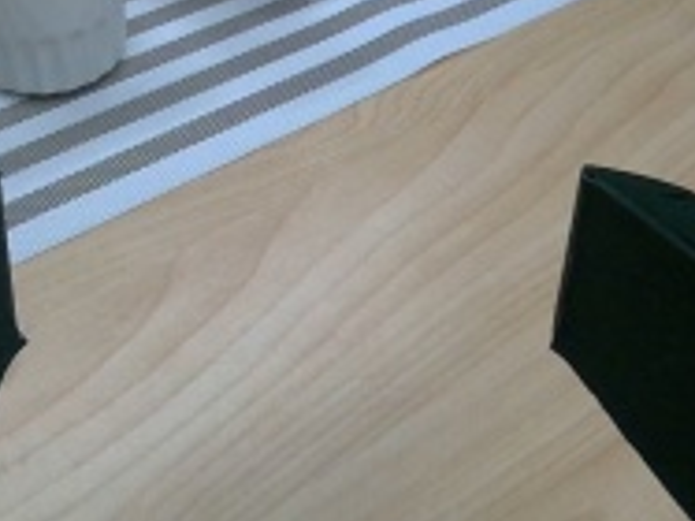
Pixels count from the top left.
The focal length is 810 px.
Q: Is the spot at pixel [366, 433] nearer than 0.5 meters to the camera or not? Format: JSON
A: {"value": true}
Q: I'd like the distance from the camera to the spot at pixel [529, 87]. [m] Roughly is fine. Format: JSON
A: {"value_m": 0.33}
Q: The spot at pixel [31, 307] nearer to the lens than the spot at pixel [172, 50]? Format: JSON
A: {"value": true}
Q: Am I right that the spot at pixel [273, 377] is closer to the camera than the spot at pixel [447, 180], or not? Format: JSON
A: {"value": true}
